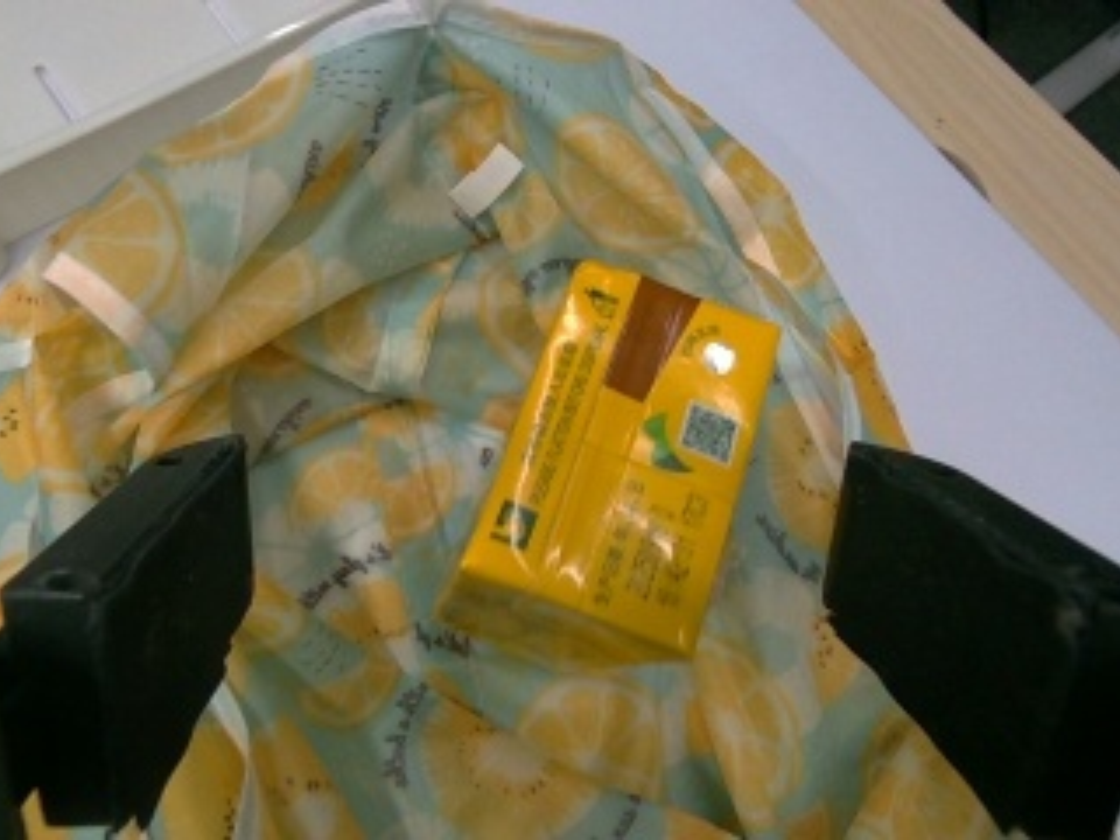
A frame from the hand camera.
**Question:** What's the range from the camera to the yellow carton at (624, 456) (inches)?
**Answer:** Depth: 5.1 in.

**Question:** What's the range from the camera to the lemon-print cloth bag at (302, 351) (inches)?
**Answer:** Depth: 8.7 in.

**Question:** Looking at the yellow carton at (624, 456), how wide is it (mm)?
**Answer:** It's about 39 mm across.

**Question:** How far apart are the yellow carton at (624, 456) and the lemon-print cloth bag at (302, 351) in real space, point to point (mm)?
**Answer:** ~122 mm

